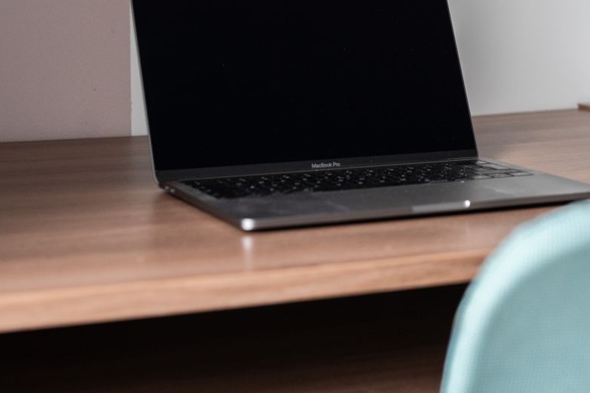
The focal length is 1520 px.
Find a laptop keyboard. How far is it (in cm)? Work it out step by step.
Pixel: (348, 180)
Opposite edges: (184, 183), (526, 171)
Apparent size = √((526 − 184)² + (183 − 171)²) = 342 px
Physical size ≈ 26.7 cm
Depth = focal length × physical size / apparent size = 1520 × 26.7 / 342 = 118.7 cm
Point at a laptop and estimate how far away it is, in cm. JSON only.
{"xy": [314, 89], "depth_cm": 126.8}
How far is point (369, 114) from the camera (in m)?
1.28
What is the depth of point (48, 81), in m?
1.42
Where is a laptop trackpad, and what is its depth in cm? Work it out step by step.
Pixel: (414, 198)
Opposite edges: (328, 200), (496, 195)
Apparent size = √((496 − 328)² + (200 − 195)²) = 168 px
Physical size ≈ 12.2 cm
Depth = focal length × physical size / apparent size = 1520 × 12.2 / 168 = 110.4 cm
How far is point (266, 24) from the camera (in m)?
1.27
